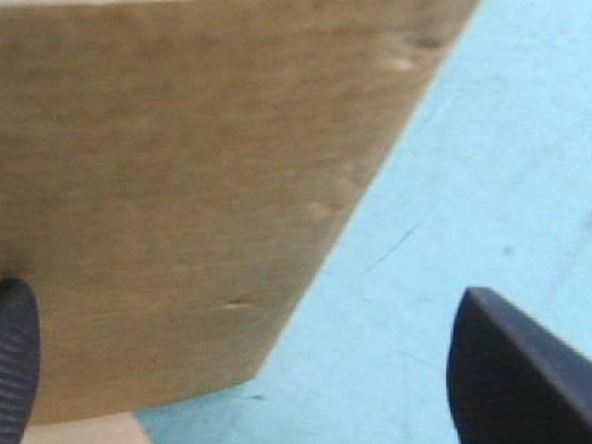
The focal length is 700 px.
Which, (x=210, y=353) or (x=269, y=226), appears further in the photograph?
(x=210, y=353)

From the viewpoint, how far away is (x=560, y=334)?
27.0cm

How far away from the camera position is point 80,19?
0.073 metres

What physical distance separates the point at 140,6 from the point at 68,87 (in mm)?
16

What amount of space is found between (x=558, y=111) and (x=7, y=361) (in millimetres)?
257

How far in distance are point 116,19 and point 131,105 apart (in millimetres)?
16

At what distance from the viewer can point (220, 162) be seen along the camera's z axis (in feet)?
0.346

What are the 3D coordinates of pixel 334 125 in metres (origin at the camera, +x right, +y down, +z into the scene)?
(0.006, -0.014, 0.104)

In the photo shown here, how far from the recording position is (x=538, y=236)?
0.923 ft

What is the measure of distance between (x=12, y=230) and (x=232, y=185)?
0.036m

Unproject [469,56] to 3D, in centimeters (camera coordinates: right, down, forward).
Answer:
(7.4, -7.1, 30.3)

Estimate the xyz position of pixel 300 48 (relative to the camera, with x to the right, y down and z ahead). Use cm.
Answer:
(0.1, -2.2, 8.6)

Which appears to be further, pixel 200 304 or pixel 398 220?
pixel 398 220

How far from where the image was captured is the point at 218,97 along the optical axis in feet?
0.298

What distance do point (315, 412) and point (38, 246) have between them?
0.496 feet

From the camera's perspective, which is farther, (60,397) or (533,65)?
(533,65)

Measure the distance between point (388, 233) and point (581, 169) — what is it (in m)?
0.086

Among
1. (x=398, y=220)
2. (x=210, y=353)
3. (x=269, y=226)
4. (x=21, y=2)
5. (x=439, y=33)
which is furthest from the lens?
(x=398, y=220)

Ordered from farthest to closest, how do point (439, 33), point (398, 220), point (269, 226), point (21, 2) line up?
point (398, 220) > point (269, 226) > point (439, 33) > point (21, 2)

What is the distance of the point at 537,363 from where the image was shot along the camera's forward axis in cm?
9.8

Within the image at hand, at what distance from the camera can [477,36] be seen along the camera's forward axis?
12.09 inches

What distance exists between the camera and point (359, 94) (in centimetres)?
9.8

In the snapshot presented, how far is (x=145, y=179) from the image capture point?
0.345 ft
